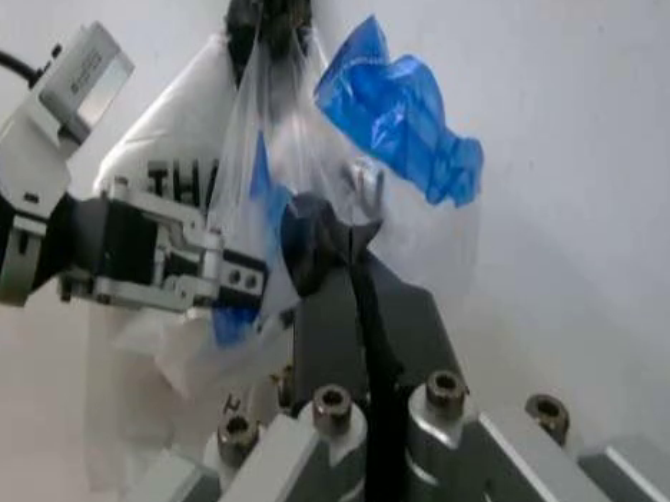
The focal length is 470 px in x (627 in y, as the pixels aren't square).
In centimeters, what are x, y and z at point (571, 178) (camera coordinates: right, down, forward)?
(20.8, -4.8, 42.4)

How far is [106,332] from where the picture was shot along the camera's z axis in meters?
0.452

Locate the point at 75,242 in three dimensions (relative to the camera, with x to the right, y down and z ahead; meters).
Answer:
(-0.156, -0.004, 0.270)

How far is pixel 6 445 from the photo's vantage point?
58.9 cm

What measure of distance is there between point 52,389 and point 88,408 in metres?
0.141

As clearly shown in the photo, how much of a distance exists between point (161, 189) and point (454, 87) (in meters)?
0.278

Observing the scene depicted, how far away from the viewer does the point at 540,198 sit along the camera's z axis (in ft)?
1.414

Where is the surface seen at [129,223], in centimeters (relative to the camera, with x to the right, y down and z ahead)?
(-12.2, -1.2, 27.1)

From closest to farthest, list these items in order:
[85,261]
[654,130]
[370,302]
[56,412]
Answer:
[370,302] → [85,261] → [654,130] → [56,412]

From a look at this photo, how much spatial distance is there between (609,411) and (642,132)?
193mm

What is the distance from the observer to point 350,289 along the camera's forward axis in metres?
0.129

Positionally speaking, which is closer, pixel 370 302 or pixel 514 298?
pixel 370 302

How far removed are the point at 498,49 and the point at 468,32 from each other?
0.092 feet

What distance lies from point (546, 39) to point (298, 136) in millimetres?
221

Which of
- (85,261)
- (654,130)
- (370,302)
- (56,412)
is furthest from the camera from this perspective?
(56,412)

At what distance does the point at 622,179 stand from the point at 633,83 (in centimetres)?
6.0

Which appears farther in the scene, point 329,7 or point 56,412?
point 56,412

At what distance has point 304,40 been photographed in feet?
1.367

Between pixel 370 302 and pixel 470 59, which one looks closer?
pixel 370 302

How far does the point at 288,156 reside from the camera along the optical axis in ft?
1.399

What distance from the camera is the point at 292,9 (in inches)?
16.28

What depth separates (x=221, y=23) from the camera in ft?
1.490

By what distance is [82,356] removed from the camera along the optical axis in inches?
21.39
